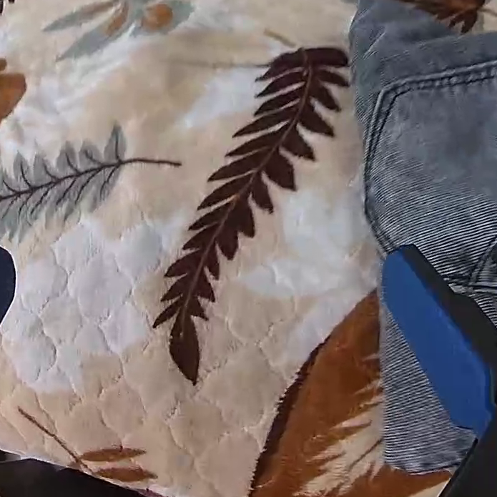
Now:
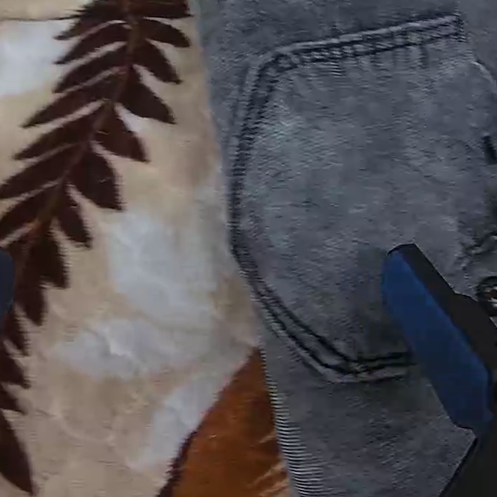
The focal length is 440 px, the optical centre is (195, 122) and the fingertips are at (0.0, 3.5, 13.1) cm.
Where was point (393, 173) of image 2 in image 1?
[475, 164]
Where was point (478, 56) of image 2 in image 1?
out of view
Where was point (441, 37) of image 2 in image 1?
out of view
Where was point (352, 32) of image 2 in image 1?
[448, 69]
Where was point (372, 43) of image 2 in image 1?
[463, 76]
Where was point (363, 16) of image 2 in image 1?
[456, 58]
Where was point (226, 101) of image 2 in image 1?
[363, 115]
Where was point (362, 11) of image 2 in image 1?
[456, 54]
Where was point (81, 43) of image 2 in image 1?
[273, 83]
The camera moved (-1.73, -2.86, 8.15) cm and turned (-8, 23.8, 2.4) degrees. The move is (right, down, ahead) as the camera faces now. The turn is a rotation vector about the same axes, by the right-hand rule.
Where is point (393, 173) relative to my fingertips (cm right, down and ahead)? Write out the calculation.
Match in image 1: (475, 164)
Lens distortion: too large to triangulate
Depth by eye ≈ 12.8 cm
Right of the camera ≈ 6.2 cm
Down from the camera ≈ 1.6 cm
From the fingertips = (right, down, depth) - fingertips = (6.2, 1.6, 12.8) - (0.0, 3.5, 13.1) = (6.2, -1.9, -0.3) cm
Would the fingertips close on that exact spot? no
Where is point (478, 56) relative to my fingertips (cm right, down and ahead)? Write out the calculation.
Match in image 1: out of view, so can't triangulate
Depth by eye ≈ 14.9 cm
Right of the camera ≈ 11.4 cm
Down from the camera ≈ -2.7 cm
From the fingertips = (right, down, depth) - fingertips = (11.4, -2.7, 14.9) - (0.0, 3.5, 13.1) = (11.4, -6.2, 1.8) cm
Would the fingertips close on that exact spot? no
